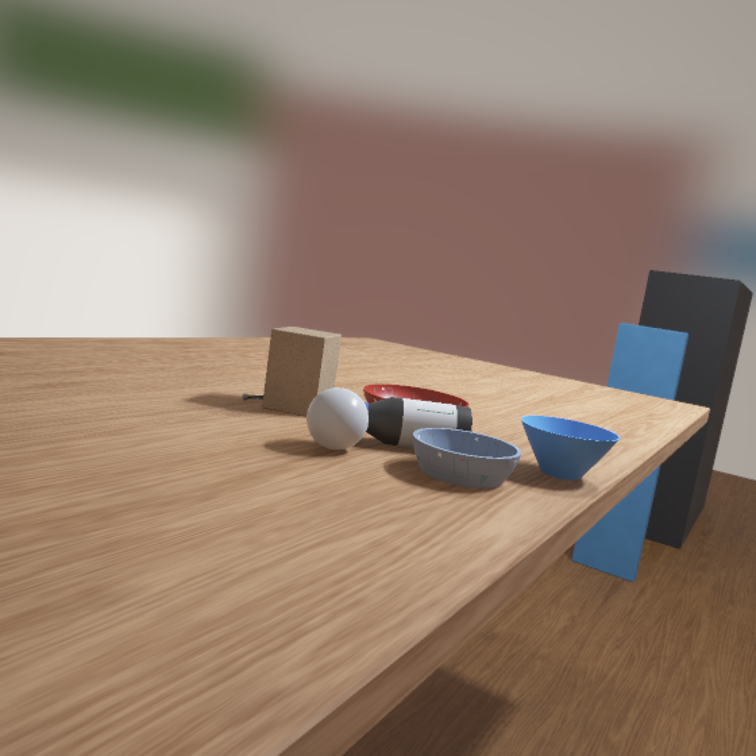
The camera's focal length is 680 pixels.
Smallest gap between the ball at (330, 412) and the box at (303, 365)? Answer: 9.0 centimetres
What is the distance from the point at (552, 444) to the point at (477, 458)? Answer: 10.3 centimetres
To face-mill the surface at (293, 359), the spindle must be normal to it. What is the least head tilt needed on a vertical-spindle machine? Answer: 90°
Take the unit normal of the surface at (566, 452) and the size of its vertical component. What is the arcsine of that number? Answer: 31°
